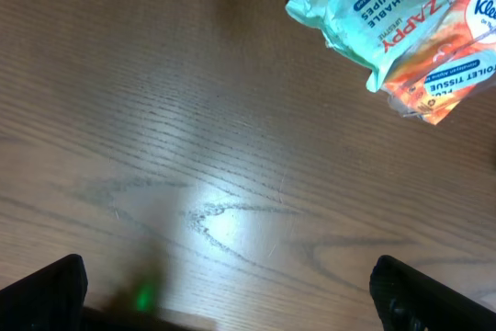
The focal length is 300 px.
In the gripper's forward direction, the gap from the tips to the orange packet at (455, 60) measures 0.12 metres.
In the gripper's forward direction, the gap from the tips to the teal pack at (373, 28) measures 0.12 metres.
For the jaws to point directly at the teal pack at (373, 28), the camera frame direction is up.
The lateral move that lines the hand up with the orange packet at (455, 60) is 0.14 metres right.
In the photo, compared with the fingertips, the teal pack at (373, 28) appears higher.
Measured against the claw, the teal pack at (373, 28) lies right.
